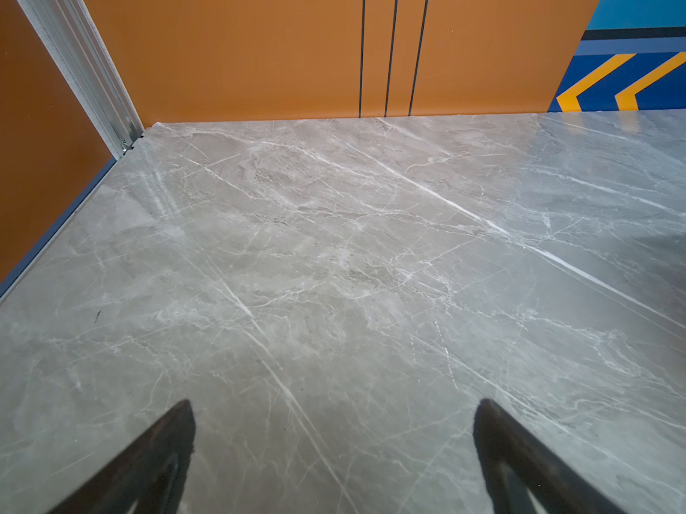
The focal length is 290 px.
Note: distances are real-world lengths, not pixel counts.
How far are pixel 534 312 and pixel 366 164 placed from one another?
0.21 m

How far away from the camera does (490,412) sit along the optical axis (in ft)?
0.29

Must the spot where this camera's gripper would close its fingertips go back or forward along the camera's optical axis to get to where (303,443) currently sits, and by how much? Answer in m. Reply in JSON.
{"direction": "forward", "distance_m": 0.057}

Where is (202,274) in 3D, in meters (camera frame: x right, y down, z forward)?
(-0.110, 0.013, 0.224)

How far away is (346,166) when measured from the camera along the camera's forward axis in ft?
1.05

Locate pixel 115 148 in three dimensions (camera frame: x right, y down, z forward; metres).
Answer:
(-0.302, -0.135, 0.376)

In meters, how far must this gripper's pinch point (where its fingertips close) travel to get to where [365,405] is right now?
0.08

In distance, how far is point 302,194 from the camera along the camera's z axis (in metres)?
0.29

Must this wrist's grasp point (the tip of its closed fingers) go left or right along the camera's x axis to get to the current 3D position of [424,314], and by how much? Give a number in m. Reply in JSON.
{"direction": "right", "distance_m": 0.058}

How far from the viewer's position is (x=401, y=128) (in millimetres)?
376

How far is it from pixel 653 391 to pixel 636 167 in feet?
0.85

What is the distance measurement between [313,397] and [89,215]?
275 millimetres

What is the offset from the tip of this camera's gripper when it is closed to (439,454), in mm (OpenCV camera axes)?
(51, 44, 54)

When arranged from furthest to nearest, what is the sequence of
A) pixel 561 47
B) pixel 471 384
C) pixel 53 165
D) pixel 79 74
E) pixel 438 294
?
pixel 561 47 > pixel 79 74 > pixel 53 165 > pixel 438 294 > pixel 471 384

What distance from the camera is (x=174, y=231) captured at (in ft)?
0.84

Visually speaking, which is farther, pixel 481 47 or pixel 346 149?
pixel 481 47

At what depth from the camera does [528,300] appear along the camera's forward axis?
0.677 ft

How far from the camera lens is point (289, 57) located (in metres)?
0.37

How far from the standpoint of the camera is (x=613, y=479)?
142 mm

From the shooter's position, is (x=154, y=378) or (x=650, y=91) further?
(x=650, y=91)

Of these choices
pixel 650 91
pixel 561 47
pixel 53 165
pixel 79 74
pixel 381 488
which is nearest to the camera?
pixel 381 488

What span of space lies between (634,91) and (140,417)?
26.05 inches

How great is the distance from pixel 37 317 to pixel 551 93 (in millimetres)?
615

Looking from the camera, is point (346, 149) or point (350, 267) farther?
point (346, 149)

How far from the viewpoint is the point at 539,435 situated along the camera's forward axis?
0.15 m

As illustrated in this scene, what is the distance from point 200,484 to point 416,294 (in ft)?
0.53

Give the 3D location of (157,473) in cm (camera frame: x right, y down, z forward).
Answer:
(-4.7, 5.1, 7.3)
